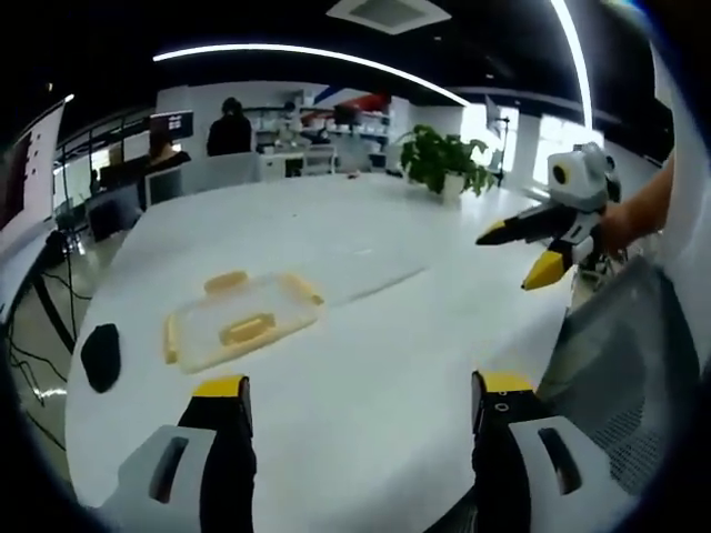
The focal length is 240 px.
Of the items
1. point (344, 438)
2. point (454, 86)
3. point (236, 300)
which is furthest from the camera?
point (454, 86)

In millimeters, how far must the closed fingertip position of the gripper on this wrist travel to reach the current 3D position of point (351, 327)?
133

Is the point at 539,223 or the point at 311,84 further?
the point at 311,84

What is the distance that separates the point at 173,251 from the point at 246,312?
279mm

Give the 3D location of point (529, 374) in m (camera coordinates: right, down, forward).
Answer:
(0.188, 0.120, 0.194)

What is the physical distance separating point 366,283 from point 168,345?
272mm

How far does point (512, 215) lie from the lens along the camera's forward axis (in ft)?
2.726

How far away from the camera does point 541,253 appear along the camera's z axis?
50.6cm

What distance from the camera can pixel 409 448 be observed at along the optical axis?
140 mm

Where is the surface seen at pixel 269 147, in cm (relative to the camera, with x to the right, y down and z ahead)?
(-182.0, -237.4, 398.3)

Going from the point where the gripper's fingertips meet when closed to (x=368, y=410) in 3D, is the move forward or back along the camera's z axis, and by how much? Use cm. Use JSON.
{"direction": "forward", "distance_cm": 4.6}

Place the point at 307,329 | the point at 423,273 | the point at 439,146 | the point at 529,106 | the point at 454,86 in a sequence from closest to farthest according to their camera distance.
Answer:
the point at 307,329, the point at 423,273, the point at 439,146, the point at 529,106, the point at 454,86

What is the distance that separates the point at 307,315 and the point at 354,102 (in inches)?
227.05

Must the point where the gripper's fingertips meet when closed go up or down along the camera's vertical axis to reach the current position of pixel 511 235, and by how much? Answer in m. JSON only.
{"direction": "up", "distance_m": 0.090}

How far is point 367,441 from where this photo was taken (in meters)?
0.145

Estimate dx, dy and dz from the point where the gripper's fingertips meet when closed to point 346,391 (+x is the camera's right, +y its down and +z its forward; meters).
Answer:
(-0.011, 0.057, 0.061)

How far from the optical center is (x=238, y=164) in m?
1.039

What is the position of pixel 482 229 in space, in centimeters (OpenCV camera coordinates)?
(34.8, -10.9, 61.0)

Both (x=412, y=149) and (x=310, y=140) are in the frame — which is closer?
(x=412, y=149)

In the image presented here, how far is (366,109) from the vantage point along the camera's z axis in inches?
186.64

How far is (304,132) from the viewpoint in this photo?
410.1 centimetres

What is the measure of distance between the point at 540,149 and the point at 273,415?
5875mm

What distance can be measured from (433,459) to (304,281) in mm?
265

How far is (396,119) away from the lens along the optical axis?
5.240 metres

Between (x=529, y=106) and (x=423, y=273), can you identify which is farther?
(x=529, y=106)

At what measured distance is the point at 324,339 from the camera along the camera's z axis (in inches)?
9.32

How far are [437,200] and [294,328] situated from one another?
77.7 centimetres
